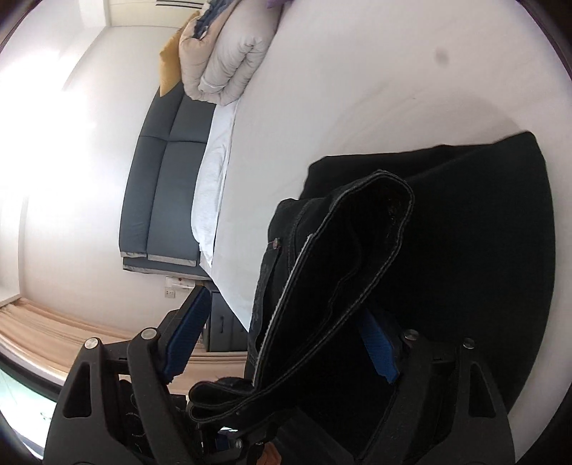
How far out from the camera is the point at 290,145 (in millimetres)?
376

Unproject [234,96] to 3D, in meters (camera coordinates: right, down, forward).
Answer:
(-0.284, -0.812, 1.133)

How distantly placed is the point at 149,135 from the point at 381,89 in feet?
6.50

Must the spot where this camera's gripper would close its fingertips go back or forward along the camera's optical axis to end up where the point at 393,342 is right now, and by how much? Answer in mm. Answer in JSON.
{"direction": "back", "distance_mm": 60}

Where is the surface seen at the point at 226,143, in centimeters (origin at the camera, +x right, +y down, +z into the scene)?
(-33.6, -53.3, 125.0)

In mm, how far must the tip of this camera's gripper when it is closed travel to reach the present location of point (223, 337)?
1906

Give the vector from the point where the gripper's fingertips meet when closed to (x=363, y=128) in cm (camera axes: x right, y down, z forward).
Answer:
(8.3, -14.2, 7.2)

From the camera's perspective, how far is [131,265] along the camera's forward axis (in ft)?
4.91

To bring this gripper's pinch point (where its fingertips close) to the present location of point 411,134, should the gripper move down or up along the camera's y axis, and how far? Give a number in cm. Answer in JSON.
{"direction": "up", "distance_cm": 11.5}

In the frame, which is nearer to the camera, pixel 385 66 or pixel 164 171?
pixel 385 66

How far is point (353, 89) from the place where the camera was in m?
0.22

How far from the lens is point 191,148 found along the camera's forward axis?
5.467ft

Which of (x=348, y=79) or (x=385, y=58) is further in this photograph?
(x=348, y=79)

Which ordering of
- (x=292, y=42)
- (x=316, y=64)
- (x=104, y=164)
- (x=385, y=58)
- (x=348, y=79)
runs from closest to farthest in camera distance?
(x=385, y=58)
(x=348, y=79)
(x=316, y=64)
(x=292, y=42)
(x=104, y=164)

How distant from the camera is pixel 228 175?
1021 mm

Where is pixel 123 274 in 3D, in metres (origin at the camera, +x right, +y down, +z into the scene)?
(-1.379, 0.382, 1.533)

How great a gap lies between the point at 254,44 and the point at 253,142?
19.57 inches

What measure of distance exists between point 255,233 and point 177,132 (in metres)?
1.64

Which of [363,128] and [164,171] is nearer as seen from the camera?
[363,128]

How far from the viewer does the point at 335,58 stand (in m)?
0.25

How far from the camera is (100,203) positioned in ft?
4.80

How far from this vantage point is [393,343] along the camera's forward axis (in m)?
0.07

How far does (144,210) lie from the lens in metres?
1.53

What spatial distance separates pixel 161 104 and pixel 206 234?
1.39 meters

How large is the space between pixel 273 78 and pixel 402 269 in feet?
2.19

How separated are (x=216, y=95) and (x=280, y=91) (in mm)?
960

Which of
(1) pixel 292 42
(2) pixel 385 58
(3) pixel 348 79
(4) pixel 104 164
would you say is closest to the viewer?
(2) pixel 385 58
